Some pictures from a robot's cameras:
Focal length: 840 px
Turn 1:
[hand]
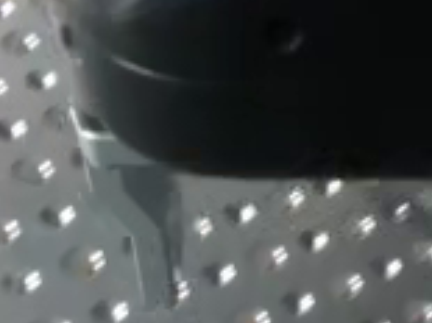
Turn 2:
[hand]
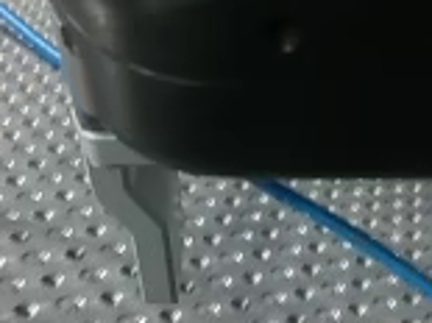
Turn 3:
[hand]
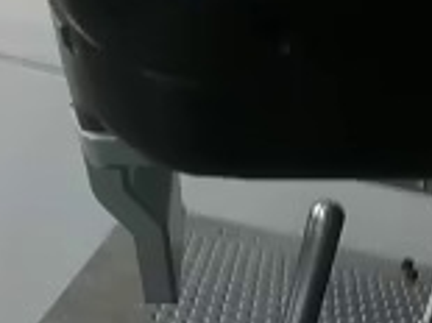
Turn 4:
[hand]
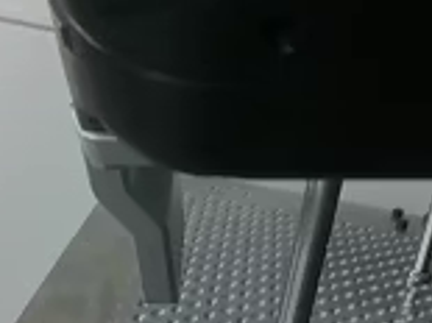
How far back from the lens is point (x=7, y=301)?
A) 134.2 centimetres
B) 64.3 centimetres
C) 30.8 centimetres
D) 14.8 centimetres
A)
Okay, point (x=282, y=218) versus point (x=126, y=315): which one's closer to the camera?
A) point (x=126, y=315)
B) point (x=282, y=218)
A)
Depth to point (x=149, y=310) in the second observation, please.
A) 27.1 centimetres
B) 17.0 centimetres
A)
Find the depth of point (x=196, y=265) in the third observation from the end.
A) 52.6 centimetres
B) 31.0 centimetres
B)
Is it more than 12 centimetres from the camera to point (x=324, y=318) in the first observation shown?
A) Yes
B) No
A)
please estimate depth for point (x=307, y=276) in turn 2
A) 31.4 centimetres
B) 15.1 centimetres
A)
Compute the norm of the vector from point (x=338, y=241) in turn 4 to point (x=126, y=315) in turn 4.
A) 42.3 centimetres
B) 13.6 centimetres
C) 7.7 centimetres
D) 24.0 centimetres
D)
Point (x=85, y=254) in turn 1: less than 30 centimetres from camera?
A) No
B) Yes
B)
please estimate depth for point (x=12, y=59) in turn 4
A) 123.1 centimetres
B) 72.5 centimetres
A)
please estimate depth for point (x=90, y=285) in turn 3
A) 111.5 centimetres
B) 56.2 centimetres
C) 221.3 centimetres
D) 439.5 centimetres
B)
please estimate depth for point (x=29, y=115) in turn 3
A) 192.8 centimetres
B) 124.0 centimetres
B)
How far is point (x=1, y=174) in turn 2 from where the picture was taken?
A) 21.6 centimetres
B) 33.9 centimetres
B)
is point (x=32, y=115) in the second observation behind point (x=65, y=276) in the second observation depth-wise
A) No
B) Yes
B)
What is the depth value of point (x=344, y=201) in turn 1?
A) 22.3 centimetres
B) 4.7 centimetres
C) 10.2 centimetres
A)
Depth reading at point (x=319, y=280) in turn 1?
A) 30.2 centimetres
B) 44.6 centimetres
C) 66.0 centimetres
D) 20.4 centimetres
D)
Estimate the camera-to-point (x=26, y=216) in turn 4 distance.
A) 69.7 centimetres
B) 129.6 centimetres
B)
